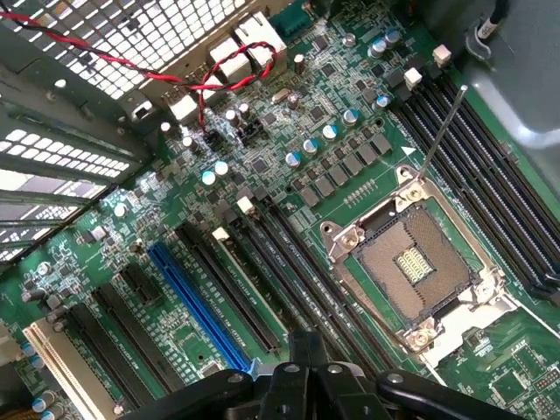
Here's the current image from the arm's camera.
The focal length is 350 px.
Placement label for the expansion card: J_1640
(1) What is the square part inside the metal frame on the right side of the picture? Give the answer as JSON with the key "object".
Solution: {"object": "CPU socket"}
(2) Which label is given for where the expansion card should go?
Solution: J_1640
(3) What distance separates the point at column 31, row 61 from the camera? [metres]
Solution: About 0.117 metres
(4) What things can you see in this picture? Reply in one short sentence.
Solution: A green computer motherboard with slots and an open CPU socket, red and black wires, a metal case with vents, and a black gripper.
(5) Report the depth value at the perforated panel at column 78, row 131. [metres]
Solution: About 0.136 metres
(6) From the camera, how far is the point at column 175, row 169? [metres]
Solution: About 0.207 metres
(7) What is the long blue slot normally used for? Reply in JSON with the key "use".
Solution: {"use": "plugging an expansion card into the motherboard"}
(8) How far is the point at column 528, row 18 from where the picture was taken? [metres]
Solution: About 0.153 metres
